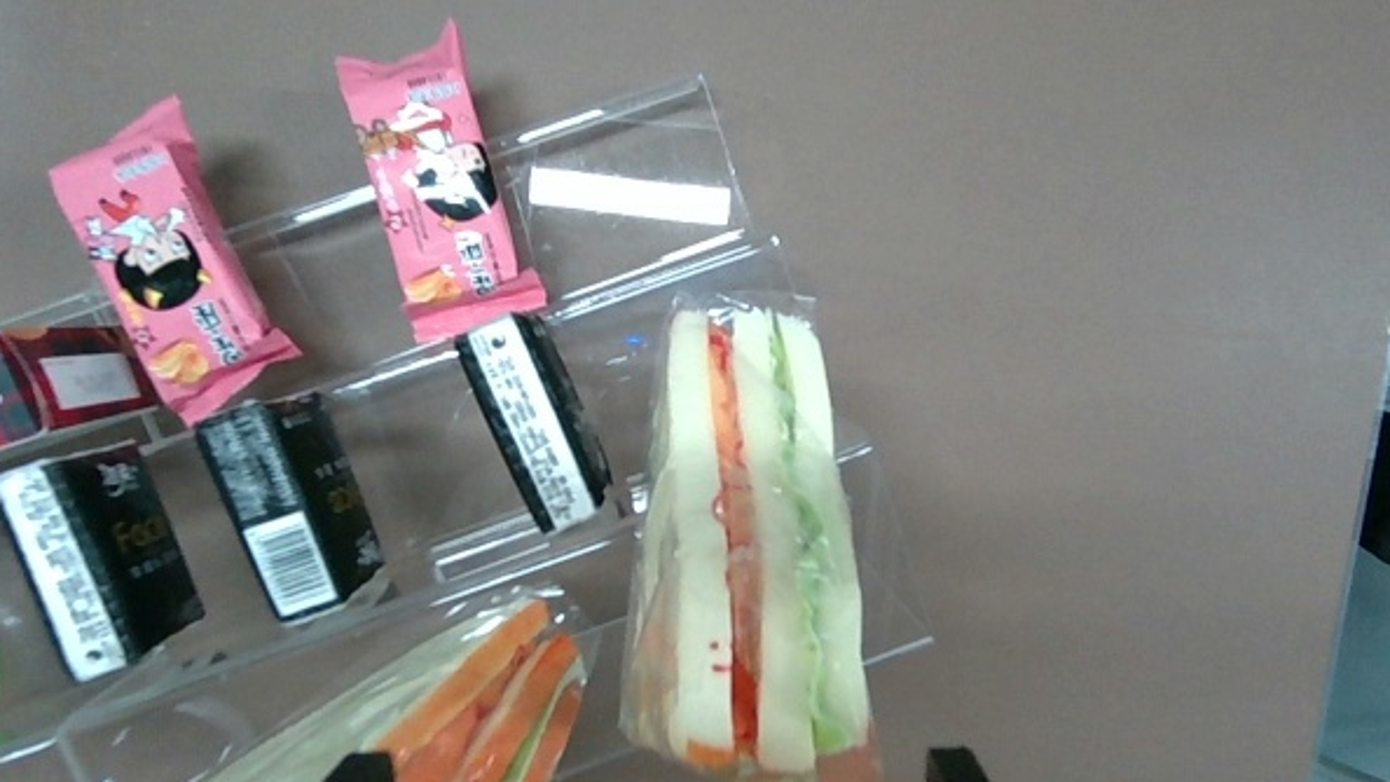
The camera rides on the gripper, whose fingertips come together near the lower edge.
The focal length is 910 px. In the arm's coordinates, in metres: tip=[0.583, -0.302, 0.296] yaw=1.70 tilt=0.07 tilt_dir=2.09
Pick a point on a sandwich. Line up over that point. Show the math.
Sandwich: at (749, 553)
Spot straight below the gripper: (669, 653)
Error right in the picture ~ 0.022 m
Error up in the picture ~ 0.018 m
Picture right, in the arm's axes = (cos(yaw), sin(yaw)) = (cos(1.70), sin(1.70)) = (-0.129, 0.992)
Picture up, in the arm's axes = (-sin(yaw), cos(yaw)) = (-0.992, -0.129)
Move = error right * picture right + error up * picture up = 0.022 * (-0.129, 0.992) + 0.018 * (-0.992, -0.129) = (-0.021, 0.020) m
Target = tip + move = (0.583, -0.302) + (-0.021, 0.020) = (0.562, -0.282) m
Distance to move = sqrt((-0.021)**2 + 0.020**2) = 0.029 m
Lined up already (within 0.02 m)? 0.029 >= 0.02, so no
